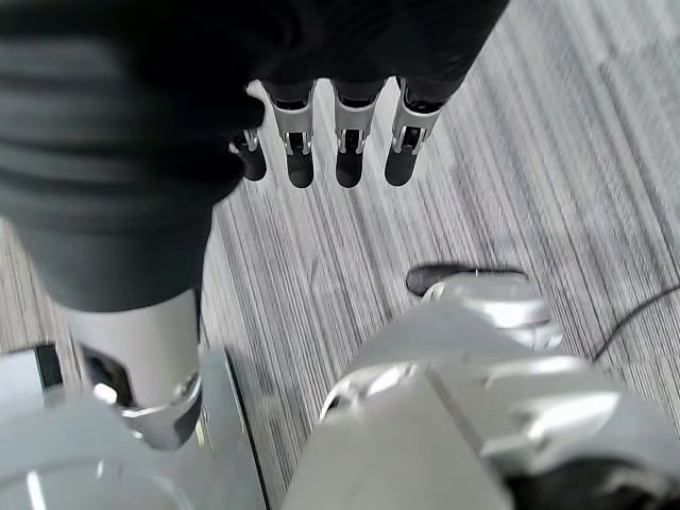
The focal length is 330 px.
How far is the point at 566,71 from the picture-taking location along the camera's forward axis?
524mm

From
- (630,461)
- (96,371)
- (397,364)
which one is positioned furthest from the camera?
(397,364)

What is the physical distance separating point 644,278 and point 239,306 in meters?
0.68

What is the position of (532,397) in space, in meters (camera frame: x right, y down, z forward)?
(0.087, 0.052, 0.138)

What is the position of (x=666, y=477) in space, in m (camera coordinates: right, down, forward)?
(0.088, 0.053, 0.082)

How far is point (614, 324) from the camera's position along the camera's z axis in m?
0.51

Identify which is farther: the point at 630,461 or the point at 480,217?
the point at 480,217

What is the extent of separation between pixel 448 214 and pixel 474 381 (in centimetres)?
45.9

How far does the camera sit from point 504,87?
1.798ft

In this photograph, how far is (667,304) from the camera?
486 millimetres

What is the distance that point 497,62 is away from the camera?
1.806ft

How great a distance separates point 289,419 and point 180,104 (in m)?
0.67

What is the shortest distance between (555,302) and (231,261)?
0.58 m

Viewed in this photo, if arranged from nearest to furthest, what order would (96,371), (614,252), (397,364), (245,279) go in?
(96,371) < (397,364) < (614,252) < (245,279)

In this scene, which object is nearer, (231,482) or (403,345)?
(403,345)

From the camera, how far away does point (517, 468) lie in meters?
0.10

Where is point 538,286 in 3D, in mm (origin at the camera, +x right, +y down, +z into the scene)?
(344, 24, 533)

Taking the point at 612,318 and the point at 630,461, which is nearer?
the point at 630,461

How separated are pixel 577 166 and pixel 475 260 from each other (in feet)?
0.69

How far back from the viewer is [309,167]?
17.5 centimetres

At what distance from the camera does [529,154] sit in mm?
537

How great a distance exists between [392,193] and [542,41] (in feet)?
1.09

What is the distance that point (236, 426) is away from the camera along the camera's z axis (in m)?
0.65
